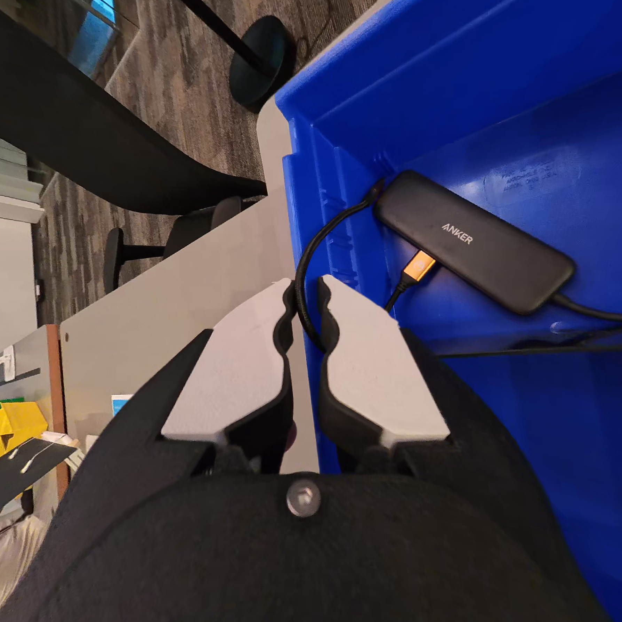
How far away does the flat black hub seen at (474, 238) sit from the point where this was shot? 17.3 centimetres
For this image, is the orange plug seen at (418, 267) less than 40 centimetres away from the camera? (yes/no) Yes
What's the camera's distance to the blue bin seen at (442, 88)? 14.7 centimetres
